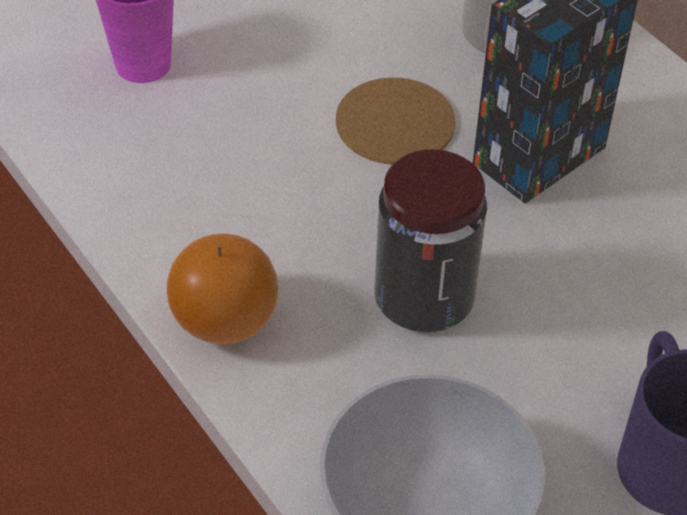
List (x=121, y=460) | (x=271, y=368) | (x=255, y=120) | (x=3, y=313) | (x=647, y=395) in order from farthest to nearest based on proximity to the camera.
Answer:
(x=3, y=313) > (x=121, y=460) > (x=255, y=120) > (x=271, y=368) > (x=647, y=395)

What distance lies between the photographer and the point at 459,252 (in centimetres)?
99.4

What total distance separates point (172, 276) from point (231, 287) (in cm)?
4.8

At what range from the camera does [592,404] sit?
102.4 centimetres

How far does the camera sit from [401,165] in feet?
3.28

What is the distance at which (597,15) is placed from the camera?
1.04 metres

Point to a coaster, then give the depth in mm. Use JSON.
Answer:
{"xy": [394, 118], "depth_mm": 1200}

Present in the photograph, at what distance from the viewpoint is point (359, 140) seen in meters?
1.18

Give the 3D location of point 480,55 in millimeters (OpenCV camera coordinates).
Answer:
(119, -175, 1258)

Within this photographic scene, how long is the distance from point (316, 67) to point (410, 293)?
0.977 ft

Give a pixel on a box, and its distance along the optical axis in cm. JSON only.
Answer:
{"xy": [549, 88], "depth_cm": 105.6}

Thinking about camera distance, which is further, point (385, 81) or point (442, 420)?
point (385, 81)

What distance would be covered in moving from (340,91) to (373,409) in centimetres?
35.0

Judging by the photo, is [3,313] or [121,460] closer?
[121,460]

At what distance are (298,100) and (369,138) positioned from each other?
76mm

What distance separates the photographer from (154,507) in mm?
1823

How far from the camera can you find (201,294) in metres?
1.00

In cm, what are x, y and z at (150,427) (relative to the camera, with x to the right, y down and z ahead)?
(-25.2, 22.2, 190.0)

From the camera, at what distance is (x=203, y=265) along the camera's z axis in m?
1.01
